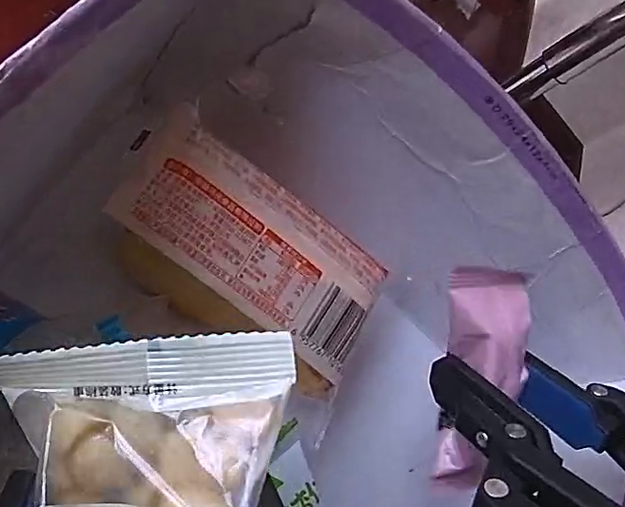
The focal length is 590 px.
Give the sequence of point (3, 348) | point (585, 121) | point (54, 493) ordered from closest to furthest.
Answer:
point (54, 493) < point (3, 348) < point (585, 121)

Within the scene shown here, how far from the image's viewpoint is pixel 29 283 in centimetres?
19.2

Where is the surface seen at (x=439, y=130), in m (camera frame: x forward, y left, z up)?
(0.209, -0.048, 0.045)

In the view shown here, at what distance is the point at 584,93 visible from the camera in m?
1.193

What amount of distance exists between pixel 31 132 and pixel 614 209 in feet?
3.740

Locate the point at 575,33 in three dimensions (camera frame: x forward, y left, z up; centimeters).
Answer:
(77.8, -41.2, 32.9)

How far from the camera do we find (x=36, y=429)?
10.2 centimetres

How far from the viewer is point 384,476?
25.9 cm

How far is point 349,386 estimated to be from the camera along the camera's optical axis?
0.260 m

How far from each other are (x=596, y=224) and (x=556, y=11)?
1.260 m

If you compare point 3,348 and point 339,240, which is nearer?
point 3,348

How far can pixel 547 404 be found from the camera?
0.620 ft

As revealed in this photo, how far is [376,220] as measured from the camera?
25.3 centimetres

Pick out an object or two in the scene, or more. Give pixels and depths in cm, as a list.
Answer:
- pink bar (481, 337): 19.0 cm
- orange-printed pack (244, 232): 19.4 cm

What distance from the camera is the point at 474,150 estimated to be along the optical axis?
20.9 cm

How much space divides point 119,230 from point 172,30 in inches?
2.81

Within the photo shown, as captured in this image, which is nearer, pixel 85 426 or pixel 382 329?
pixel 85 426

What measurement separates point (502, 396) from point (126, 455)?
0.394 ft
